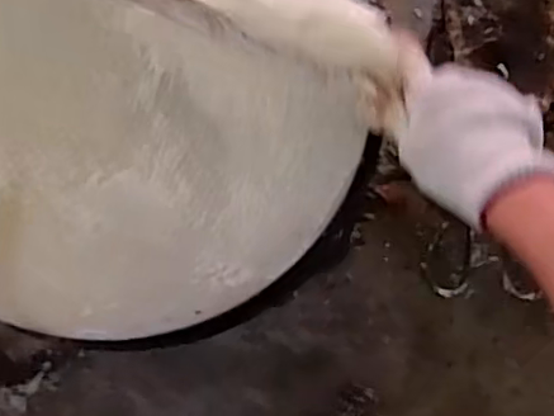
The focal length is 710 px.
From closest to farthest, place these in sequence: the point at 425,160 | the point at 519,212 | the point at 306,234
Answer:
the point at 519,212, the point at 425,160, the point at 306,234

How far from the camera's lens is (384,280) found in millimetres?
1334

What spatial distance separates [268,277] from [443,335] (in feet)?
2.83

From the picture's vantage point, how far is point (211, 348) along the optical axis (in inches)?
52.09

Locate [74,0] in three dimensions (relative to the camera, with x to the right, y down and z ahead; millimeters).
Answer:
(-141, -145, 541)

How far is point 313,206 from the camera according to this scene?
54.1cm

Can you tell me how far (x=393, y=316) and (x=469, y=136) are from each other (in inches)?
36.47

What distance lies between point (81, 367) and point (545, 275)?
43.04 inches

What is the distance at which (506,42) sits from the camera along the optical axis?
2.132ft

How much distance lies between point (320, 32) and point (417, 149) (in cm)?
10.9

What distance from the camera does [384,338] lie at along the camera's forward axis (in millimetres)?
1351

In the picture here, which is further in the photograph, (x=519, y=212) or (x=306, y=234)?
(x=306, y=234)

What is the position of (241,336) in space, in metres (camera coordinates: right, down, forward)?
(-0.062, 0.239, 1.319)

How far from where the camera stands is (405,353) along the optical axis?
1.35 metres

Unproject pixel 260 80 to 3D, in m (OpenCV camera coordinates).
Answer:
(-0.010, -0.093, 0.539)

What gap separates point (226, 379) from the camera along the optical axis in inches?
52.08

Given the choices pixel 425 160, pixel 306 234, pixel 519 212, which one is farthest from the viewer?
pixel 306 234

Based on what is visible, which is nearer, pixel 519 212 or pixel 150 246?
pixel 519 212

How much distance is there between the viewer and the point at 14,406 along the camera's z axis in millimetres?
1336

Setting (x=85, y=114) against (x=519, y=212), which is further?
(x=85, y=114)

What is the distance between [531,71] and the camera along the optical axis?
25.72 inches

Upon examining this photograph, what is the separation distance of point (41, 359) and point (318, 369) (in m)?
0.51

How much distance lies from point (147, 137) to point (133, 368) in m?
0.88
